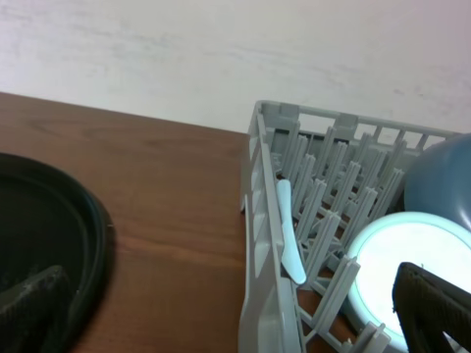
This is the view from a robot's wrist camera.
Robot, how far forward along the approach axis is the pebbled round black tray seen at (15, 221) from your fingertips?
~20.2 cm
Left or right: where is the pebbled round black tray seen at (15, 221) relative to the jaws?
left
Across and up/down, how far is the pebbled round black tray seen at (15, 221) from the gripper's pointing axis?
22.3 cm left, then 10.6 cm down
